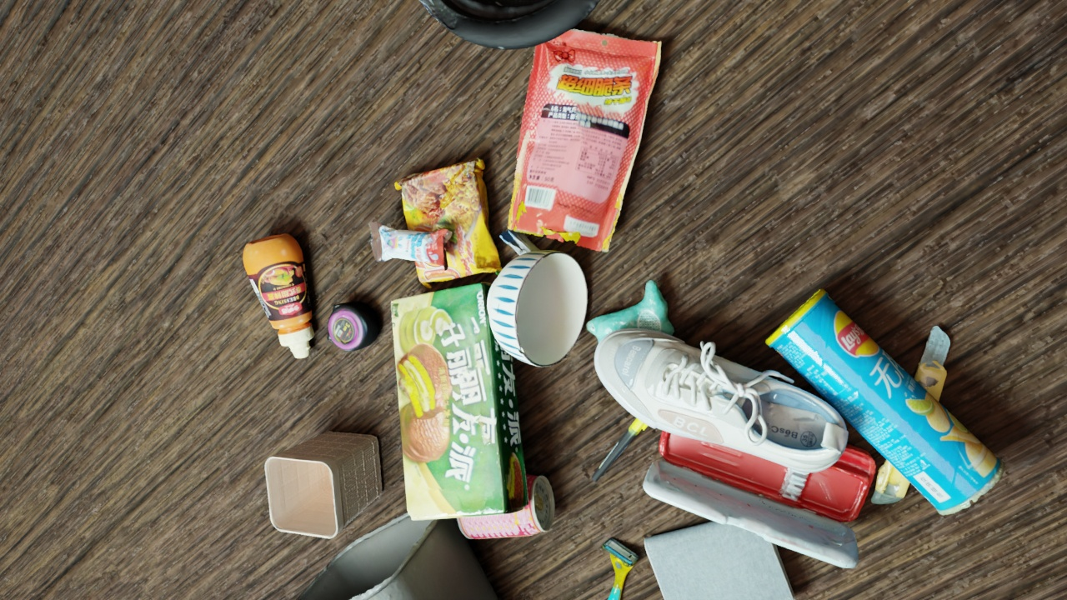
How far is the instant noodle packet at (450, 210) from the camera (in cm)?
82.6
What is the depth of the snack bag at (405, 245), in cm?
80.9
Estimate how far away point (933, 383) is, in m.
0.707
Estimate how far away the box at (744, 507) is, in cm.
72.9
